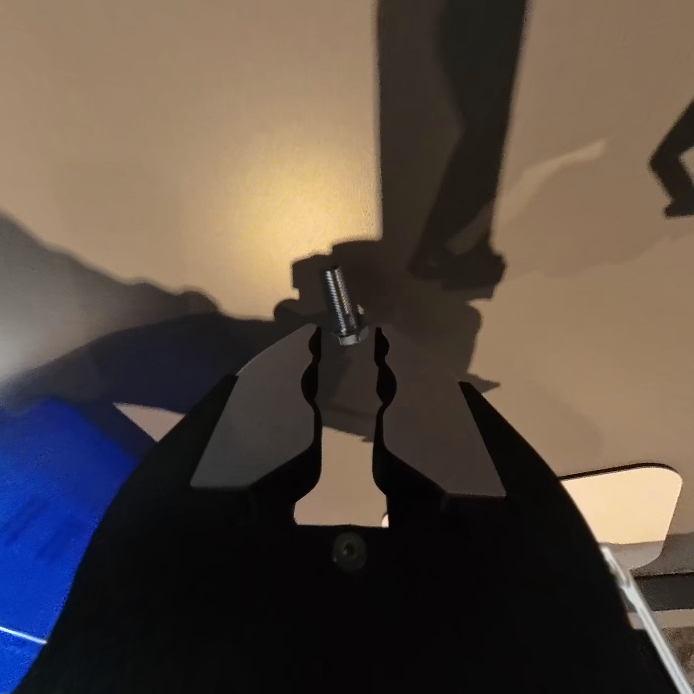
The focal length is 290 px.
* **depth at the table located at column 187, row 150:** 12cm
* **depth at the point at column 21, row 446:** 17cm
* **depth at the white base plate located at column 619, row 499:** 22cm
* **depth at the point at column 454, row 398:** 9cm
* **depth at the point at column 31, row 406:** 19cm
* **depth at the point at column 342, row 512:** 26cm
